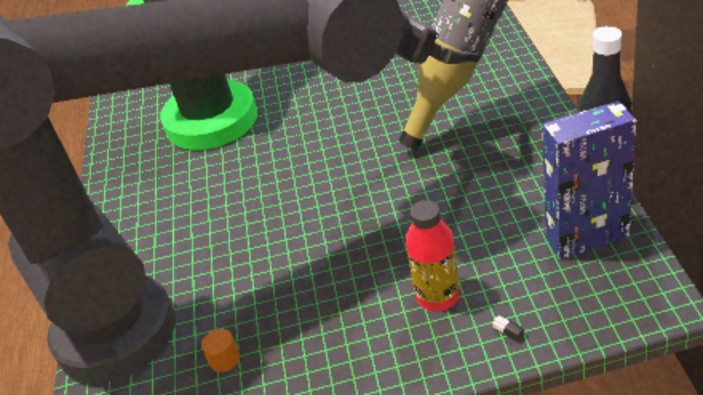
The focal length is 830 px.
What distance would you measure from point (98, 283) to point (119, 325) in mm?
81

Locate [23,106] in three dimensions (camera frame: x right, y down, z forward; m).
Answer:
(-0.274, -0.078, 0.738)

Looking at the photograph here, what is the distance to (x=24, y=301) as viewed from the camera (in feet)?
7.786

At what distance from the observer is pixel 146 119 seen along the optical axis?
1.315 m

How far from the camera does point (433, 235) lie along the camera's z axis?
0.866m

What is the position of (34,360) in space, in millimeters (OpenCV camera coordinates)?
(-783, 404, 2208)

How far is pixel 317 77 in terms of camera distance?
1324 mm

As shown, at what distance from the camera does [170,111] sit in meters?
1.256

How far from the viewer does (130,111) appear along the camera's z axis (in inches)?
52.70

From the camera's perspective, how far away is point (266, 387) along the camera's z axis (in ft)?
2.952

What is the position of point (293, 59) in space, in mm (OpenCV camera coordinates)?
(-57, -139, 845)

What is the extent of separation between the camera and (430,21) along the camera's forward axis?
139.5 cm

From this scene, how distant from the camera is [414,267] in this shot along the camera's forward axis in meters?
0.898
